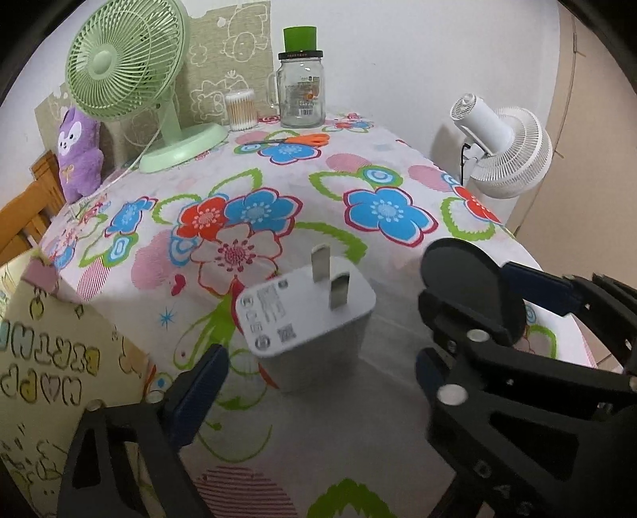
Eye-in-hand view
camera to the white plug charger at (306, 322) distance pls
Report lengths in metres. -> 0.078 m
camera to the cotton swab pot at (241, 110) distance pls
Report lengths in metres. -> 0.352 m
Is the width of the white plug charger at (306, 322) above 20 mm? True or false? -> true
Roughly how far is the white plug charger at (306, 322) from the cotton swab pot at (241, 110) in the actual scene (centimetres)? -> 44.5 cm
